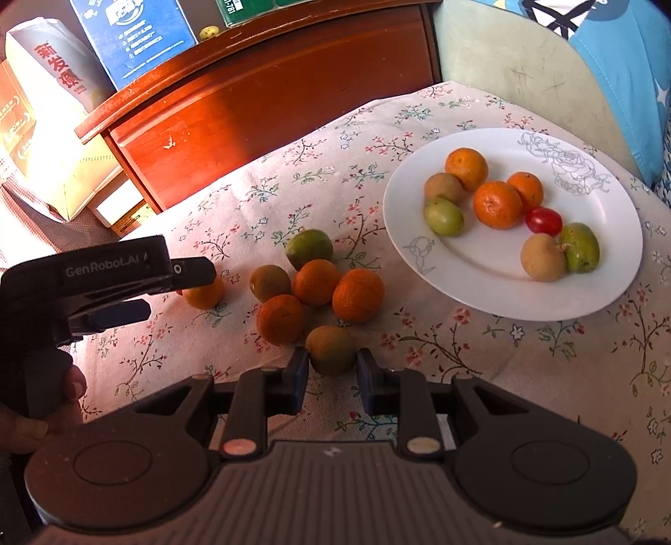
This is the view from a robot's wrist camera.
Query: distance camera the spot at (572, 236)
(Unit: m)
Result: 0.140 meters.
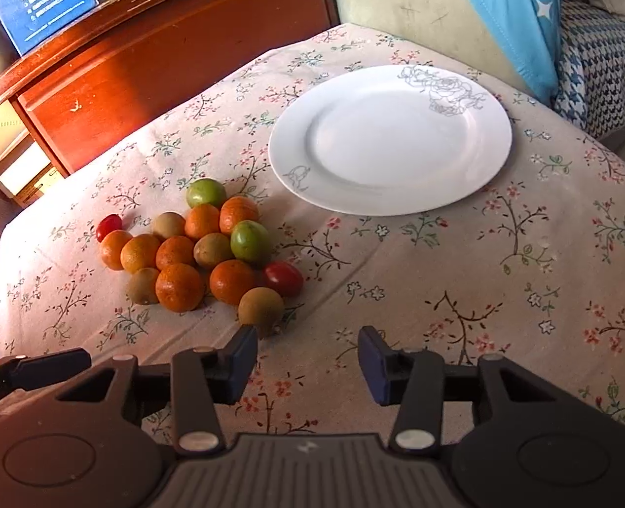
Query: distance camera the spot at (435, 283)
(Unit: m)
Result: 0.212 meters.
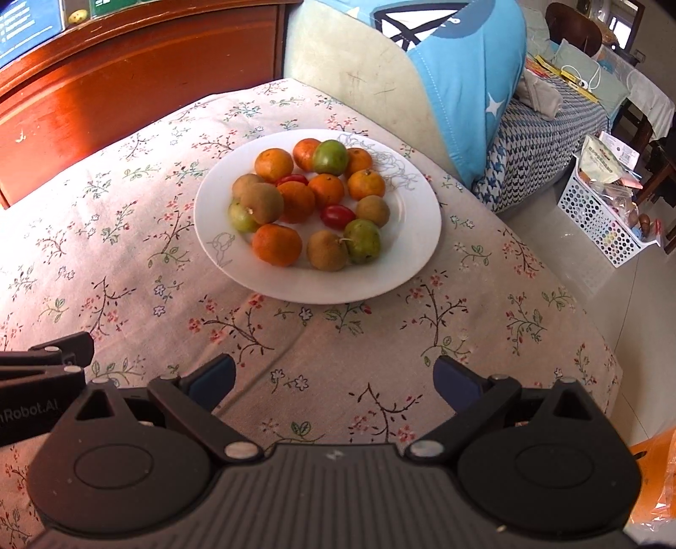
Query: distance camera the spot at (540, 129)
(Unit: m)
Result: 0.446 meters.
